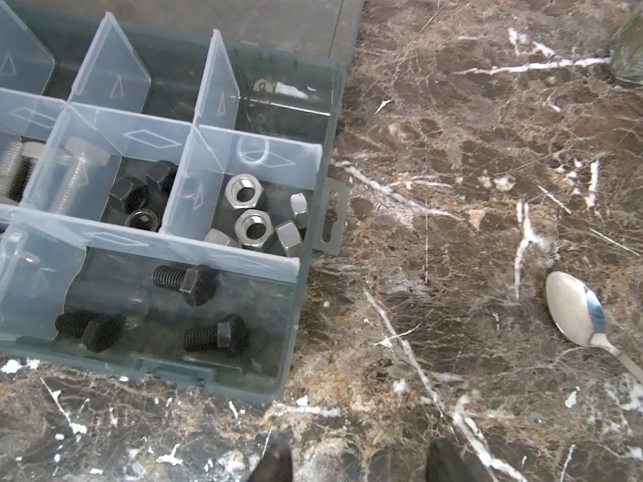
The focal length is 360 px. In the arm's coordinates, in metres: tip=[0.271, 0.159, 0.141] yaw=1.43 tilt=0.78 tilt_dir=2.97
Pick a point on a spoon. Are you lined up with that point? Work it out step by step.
Spoon: at (577, 307)
Going straight down, the gripper lands at: (350, 414)
Gap right in the picture: about 0.149 m
Gap up in the picture: about 0.061 m
Picture right, in the arm's axes = (cos(yaw), sin(yaw)) = (cos(1.43), sin(1.43)) = (0.140, 0.990)
Picture up, in the arm's axes = (-sin(yaw), cos(yaw)) = (-0.990, 0.140)
Move = gap right * picture right + gap up * picture up = 0.149 * (0.140, 0.990) + 0.061 * (-0.990, 0.140) = (-0.040, 0.156) m
Target = tip + move = (0.271, 0.159) + (-0.040, 0.156) = (0.231, 0.315) m
Distance to move = sqrt((-0.040)^2 + 0.156^2) = 0.161 m
Lined up (within 0.02 m)? 0.161 >= 0.02, so no
